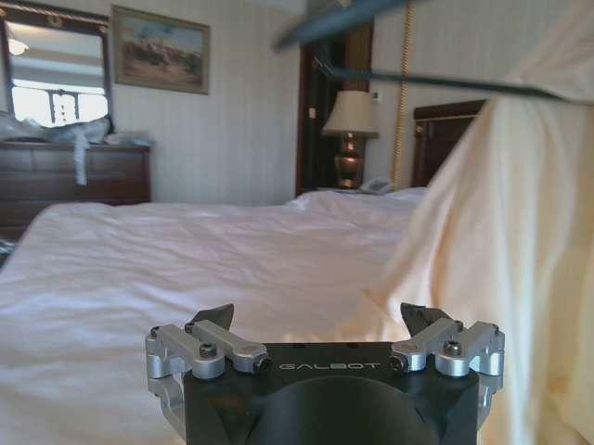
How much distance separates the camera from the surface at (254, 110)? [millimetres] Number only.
3742
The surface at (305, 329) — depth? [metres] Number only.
0.543
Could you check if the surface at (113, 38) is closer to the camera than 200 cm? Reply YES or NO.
NO
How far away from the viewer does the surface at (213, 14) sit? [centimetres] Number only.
338.2
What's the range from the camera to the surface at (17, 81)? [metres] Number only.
2.750
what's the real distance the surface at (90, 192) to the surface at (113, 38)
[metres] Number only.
1.347
